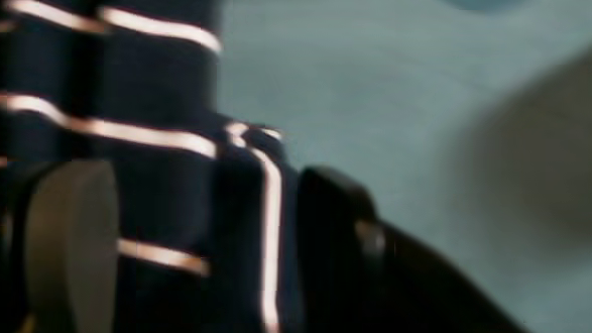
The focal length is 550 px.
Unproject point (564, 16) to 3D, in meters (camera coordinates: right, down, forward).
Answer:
(0.114, -0.064, 0.274)

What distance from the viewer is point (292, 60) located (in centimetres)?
24.0

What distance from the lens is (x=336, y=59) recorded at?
0.244 m

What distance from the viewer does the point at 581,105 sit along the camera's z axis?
0.853ft

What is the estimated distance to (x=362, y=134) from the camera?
235 mm

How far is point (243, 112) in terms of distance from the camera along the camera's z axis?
227 millimetres

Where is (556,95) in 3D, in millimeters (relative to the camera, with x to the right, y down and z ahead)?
(107, -28, 259)

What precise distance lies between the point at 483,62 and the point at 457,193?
2.40 inches

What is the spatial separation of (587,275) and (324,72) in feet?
0.430

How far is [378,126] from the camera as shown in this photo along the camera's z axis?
0.779 ft

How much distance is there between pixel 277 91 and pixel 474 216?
0.304 feet

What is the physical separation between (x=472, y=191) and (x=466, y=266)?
3.1 centimetres

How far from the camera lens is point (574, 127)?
256 millimetres

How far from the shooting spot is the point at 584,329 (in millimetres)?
226

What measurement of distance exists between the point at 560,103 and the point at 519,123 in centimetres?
2.1

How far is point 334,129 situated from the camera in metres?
0.233

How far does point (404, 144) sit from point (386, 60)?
0.038 m

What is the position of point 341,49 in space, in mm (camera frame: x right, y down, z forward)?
(17, -48, 246)
